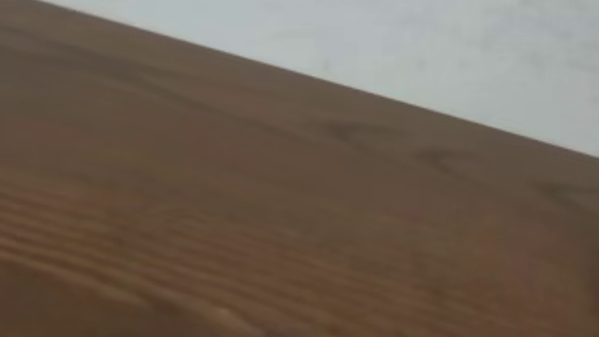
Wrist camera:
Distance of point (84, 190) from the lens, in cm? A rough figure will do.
Looks like 39 cm.
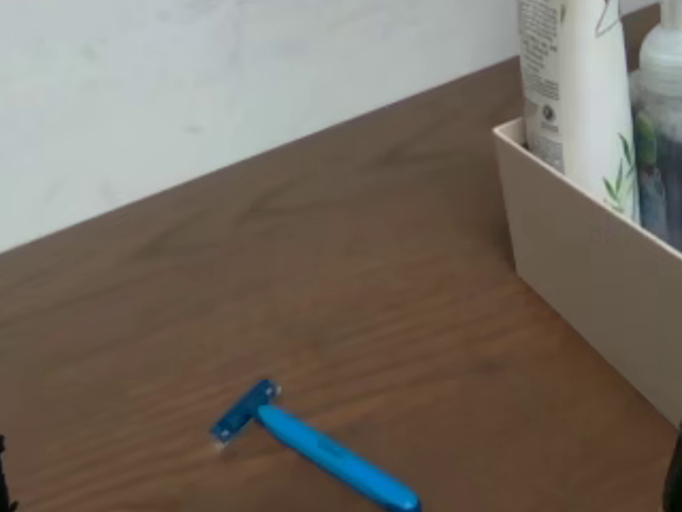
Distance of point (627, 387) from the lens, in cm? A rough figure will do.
Looks like 31 cm.
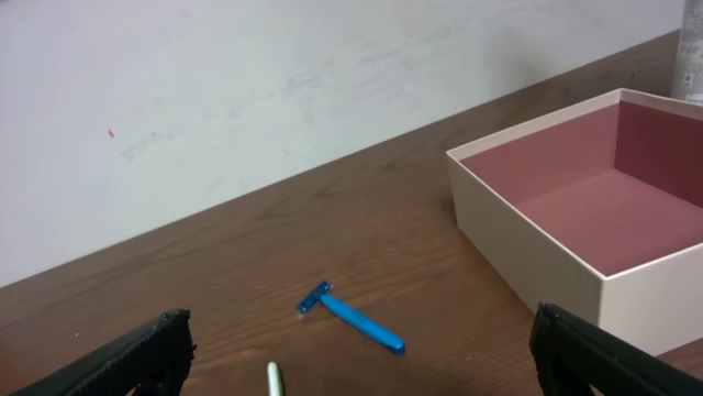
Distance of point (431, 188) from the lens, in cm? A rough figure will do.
Looks like 47 cm.
